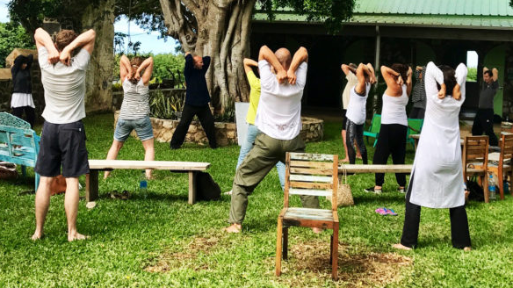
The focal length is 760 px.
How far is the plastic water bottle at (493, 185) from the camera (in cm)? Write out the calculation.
Opposite edges: (491, 172), (493, 199)
Actual size ~ 32.4 cm
Size in pixels = sqrt((493 - 491)**2 + (199 - 172)**2) = 27 px
Depth = focal length * actual size / size in pixels = 760 * 32.4 / 27 = 912.0 cm
